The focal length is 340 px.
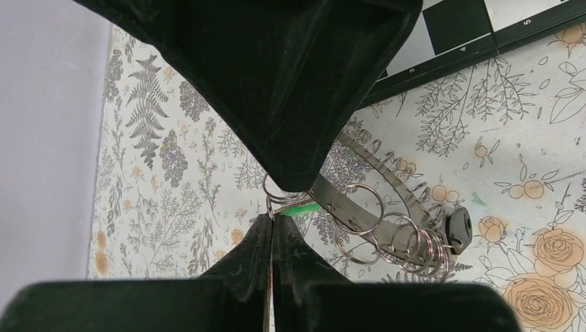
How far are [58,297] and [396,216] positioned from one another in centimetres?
27.9

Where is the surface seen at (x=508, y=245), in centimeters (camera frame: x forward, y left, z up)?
(24.6, -15.6, -5.8)

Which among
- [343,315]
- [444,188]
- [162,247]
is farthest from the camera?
[162,247]

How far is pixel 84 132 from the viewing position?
0.555 metres

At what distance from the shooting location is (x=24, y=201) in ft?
1.668

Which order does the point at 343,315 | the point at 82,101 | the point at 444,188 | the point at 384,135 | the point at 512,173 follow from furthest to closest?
the point at 82,101 → the point at 384,135 → the point at 444,188 → the point at 512,173 → the point at 343,315

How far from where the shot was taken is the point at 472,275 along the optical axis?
0.850ft

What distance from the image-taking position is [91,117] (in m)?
0.556

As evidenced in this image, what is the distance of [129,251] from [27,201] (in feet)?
0.589

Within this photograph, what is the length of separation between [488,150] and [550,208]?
0.055 meters

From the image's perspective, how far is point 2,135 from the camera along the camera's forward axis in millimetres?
465

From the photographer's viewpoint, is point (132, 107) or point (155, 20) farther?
point (132, 107)

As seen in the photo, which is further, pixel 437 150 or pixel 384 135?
pixel 384 135

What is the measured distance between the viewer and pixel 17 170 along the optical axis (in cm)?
49.0

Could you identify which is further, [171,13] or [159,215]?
[159,215]

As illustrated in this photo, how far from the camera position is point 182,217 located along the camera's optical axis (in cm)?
44.0

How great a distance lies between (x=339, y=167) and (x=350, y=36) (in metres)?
0.222

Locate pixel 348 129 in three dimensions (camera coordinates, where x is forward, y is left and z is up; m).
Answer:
(0.310, -0.050, 0.033)

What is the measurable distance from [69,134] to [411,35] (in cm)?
53.2

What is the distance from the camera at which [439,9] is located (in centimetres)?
24.9

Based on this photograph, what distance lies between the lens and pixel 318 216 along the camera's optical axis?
0.330m

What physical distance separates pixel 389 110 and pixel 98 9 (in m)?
0.251

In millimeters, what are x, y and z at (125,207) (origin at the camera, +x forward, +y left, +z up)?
(510, 257, -64)
